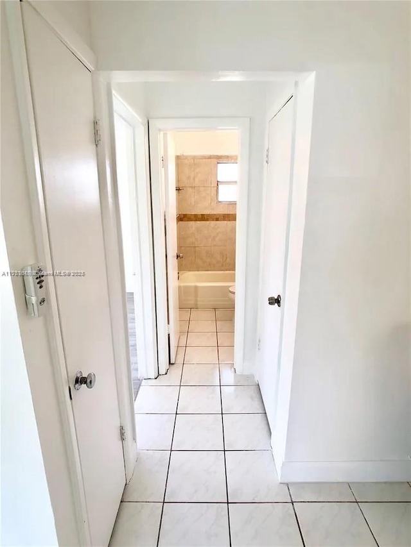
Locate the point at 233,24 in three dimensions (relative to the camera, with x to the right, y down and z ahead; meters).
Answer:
(0.11, -0.95, 1.12)

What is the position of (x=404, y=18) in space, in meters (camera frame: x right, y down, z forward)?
(0.74, -0.95, 1.11)

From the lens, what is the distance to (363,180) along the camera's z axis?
125 cm

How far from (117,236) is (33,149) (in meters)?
0.65

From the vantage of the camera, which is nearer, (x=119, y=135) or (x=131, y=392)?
(x=131, y=392)

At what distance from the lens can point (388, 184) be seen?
125cm

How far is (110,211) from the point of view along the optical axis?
51.4 inches

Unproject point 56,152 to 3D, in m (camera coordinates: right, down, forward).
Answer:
(-0.44, -0.36, 0.88)

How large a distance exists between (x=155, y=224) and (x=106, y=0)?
1302 millimetres

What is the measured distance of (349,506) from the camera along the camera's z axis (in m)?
1.49

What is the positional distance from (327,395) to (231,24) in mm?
1693

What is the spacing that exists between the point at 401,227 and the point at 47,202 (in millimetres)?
1374

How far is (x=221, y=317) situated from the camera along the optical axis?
12.3 feet

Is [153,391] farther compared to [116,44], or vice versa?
[153,391]

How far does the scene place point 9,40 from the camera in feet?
2.32

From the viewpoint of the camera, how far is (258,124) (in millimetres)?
2096

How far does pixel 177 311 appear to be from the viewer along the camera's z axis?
118 inches

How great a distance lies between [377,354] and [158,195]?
172 centimetres

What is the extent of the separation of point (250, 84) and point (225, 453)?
2388mm

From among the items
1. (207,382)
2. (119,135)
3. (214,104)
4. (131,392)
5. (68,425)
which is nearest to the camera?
(68,425)

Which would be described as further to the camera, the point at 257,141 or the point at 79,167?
the point at 257,141

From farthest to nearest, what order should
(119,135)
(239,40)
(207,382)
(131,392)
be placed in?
(119,135), (207,382), (131,392), (239,40)

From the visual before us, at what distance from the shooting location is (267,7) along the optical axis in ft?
3.62
